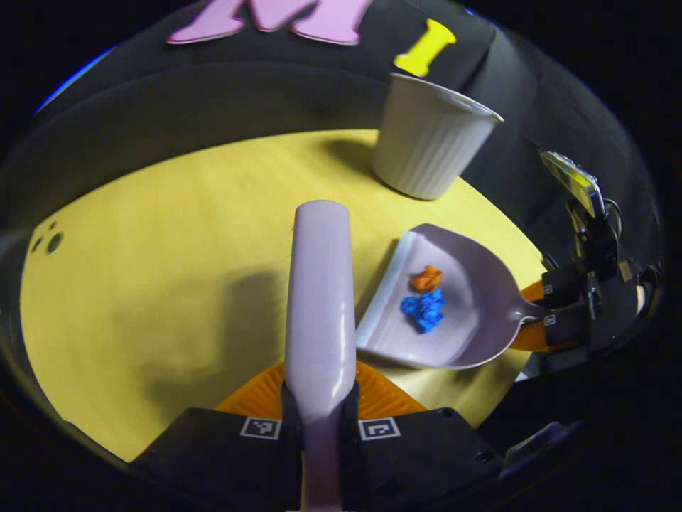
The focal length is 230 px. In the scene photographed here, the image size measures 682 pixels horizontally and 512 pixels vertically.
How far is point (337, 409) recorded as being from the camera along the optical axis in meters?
0.086

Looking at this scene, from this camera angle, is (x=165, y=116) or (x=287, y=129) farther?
(x=287, y=129)

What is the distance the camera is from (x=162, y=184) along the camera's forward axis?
0.281 meters

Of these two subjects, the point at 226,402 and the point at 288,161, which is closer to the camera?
the point at 226,402

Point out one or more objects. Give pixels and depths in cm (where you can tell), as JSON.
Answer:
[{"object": "broom", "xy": [319, 298], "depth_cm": 11.4}, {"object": "dustpan", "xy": [467, 313]}, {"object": "yellow desktop", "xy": [147, 271], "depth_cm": 19.7}]

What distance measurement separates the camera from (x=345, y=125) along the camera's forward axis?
504mm

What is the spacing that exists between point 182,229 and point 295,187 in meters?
0.179

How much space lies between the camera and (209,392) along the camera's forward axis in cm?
15.1

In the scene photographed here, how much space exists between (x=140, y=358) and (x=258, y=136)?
0.519 meters

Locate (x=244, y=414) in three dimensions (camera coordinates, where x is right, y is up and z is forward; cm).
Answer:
(-3.9, -7.7, 6.8)

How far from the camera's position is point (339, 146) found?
0.446m

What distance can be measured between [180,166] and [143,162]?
108mm

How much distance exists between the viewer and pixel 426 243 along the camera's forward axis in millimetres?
302

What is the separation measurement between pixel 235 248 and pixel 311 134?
15.40 inches

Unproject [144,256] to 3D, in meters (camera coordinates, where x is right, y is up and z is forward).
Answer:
(-0.244, 0.001, 0.206)

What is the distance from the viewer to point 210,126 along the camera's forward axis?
33.0 centimetres

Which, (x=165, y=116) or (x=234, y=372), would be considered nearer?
(x=234, y=372)

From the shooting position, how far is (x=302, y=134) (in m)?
0.457
